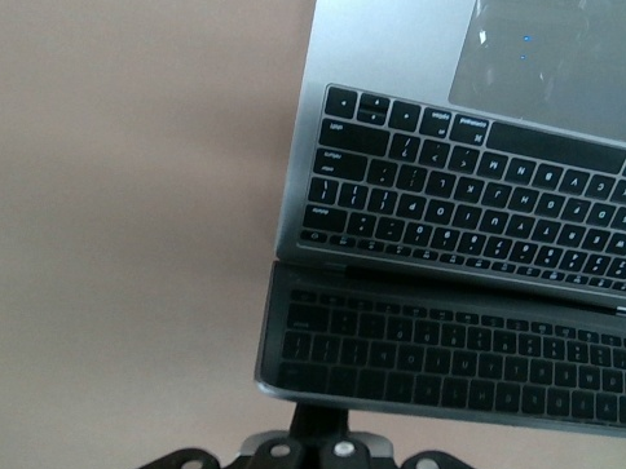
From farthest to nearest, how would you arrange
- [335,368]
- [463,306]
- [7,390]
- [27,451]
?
[27,451]
[7,390]
[463,306]
[335,368]

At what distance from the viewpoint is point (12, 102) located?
0.297 meters

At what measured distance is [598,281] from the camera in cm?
34.2

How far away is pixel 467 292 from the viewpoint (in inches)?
13.34

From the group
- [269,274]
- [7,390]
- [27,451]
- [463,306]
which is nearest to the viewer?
[463,306]

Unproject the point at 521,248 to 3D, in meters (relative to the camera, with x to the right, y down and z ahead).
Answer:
(0.142, 0.010, 0.330)

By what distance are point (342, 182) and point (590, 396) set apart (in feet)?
0.622

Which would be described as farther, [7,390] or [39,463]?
[39,463]

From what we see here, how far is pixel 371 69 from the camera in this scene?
0.280m

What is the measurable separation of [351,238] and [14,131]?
210 mm

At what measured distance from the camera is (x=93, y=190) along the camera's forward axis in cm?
32.0

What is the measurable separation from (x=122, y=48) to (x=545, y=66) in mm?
240

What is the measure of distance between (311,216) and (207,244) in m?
0.071

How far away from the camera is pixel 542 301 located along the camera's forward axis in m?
0.348

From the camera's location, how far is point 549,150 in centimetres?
29.9

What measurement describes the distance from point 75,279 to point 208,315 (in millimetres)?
90

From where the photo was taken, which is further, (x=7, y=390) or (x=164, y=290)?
(x=7, y=390)

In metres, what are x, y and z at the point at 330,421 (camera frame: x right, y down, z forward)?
(0.005, 0.050, 0.135)

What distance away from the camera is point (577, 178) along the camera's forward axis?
307 mm

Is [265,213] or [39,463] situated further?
[39,463]

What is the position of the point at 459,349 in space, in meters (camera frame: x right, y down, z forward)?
(0.083, 0.065, 0.280)

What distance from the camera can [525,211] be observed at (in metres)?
0.317

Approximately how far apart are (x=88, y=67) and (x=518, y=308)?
0.302m
